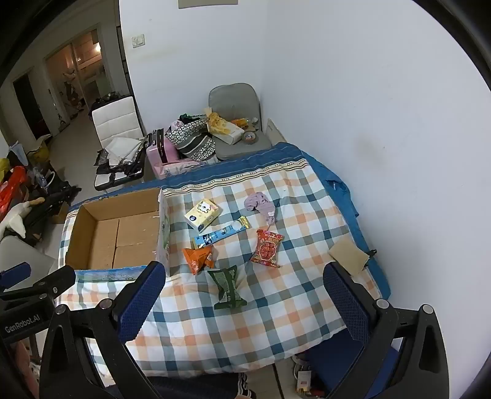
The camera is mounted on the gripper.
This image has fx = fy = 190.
### I need the actual distance from the yellow tissue pack located at column 202, row 214 to the blue tube located at column 221, row 234, not the on-screen one. Use a full sentence.
Measured in 3D, the distance from the yellow tissue pack to the blue tube is 8.3 centimeters.

### Tell me which of the dark green packet located at column 227, row 287 and the red packet located at column 268, row 249 sits nearer to the lens. Use a full sentence.
Of the dark green packet located at column 227, row 287 and the red packet located at column 268, row 249, the shallower in depth is the dark green packet.

### Find the real distance, not the image one, between the pale purple cloth located at column 261, row 204 and the tan sponge located at column 348, row 254. Use a full sentence.
Measured in 3D, the distance from the pale purple cloth to the tan sponge is 32.9 centimeters.

### The yellow tissue pack — how wide is it in reality? Use a full sentence.
A grasp on the yellow tissue pack requires a jaw opening of about 10.1 centimeters.

### Looking at this photo, is the orange packet located at column 198, row 257 or the pale purple cloth farther from where the picture was taken? Use a full sentence.
Measured from the camera, the farther of the orange packet located at column 198, row 257 and the pale purple cloth is the pale purple cloth.

